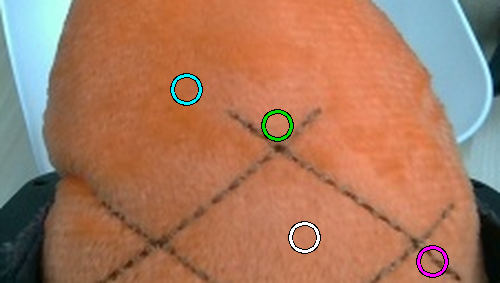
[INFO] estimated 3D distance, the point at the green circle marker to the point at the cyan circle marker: 0.014 m
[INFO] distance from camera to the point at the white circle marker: 0.064 m
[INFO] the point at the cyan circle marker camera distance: 0.068 m
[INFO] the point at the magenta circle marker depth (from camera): 0.069 m
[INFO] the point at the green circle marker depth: 0.067 m
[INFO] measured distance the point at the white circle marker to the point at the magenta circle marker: 0.019 m
